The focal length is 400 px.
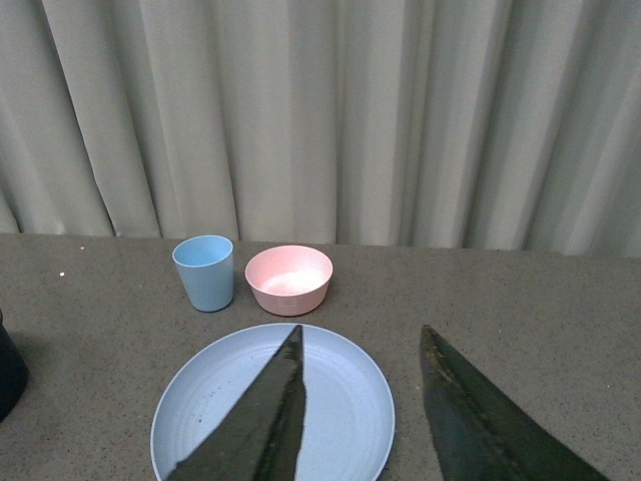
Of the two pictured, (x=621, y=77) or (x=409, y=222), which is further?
(x=409, y=222)

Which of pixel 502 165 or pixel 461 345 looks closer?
pixel 461 345

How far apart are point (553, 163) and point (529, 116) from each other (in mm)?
112

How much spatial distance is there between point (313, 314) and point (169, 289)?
221 millimetres

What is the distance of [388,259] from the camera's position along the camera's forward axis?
652 mm

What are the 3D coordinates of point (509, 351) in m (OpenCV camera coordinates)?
(0.224, 0.126, 0.471)

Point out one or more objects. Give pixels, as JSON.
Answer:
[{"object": "blue plate", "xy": [210, 422]}]

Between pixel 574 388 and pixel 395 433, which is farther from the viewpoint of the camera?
pixel 574 388

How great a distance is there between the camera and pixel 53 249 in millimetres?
685

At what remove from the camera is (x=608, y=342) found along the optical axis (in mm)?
484

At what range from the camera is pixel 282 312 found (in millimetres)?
520

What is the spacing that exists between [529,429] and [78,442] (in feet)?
1.452

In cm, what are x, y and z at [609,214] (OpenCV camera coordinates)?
(46.1, -4.9, 63.1)

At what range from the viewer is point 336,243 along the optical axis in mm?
719

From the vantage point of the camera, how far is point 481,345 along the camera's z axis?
0.480 metres

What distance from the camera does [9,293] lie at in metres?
0.583

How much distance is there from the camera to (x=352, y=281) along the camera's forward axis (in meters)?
0.598

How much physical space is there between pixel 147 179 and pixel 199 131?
15.2 cm
